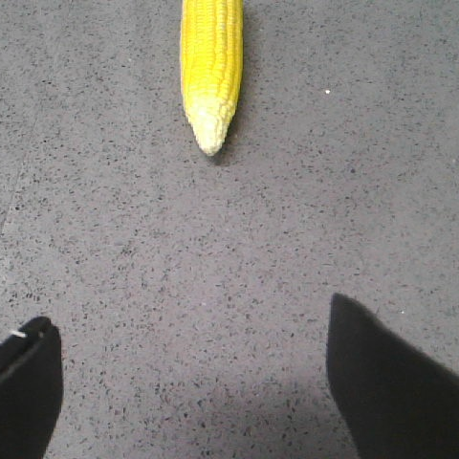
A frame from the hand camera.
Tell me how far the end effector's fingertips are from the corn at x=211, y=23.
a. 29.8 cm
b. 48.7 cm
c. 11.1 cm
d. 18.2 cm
a
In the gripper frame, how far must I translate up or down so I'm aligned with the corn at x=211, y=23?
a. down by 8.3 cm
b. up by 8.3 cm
b
